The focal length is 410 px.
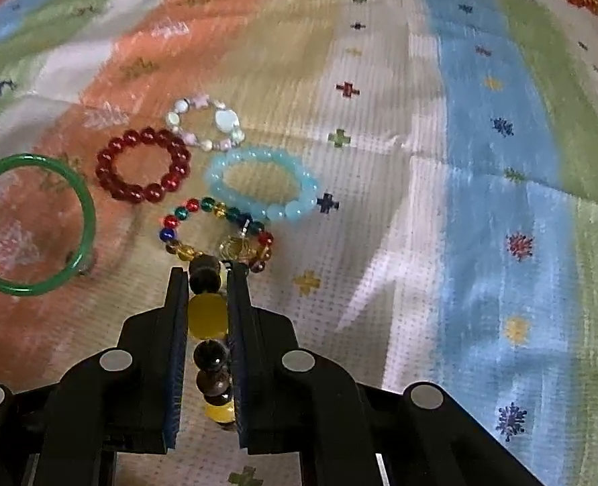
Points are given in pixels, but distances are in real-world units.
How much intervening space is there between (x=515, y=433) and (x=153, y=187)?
27.9 centimetres

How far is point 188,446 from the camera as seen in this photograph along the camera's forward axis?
186 millimetres

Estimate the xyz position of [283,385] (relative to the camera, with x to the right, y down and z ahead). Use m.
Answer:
(-0.002, 0.029, 0.080)

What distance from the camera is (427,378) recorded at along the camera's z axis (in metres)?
0.213

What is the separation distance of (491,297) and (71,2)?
1.834ft

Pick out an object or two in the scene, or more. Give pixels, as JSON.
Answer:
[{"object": "yellow-and-black bead bracelet", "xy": [207, 317]}]

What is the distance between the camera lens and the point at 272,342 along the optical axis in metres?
0.091

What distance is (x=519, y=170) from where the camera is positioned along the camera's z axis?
0.292m

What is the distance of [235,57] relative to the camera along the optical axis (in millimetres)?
345

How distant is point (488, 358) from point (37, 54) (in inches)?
19.14

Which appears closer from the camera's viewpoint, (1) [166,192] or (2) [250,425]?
(2) [250,425]

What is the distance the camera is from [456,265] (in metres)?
0.251

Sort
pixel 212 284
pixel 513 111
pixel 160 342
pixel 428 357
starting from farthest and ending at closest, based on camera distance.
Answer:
pixel 513 111 → pixel 428 357 → pixel 212 284 → pixel 160 342

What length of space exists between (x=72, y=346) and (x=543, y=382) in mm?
281

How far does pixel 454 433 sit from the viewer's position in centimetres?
6.5

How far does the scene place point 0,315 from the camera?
20.6 cm

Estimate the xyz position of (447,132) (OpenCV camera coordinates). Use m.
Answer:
(0.121, -0.082, 0.304)

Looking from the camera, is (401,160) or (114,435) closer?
(114,435)
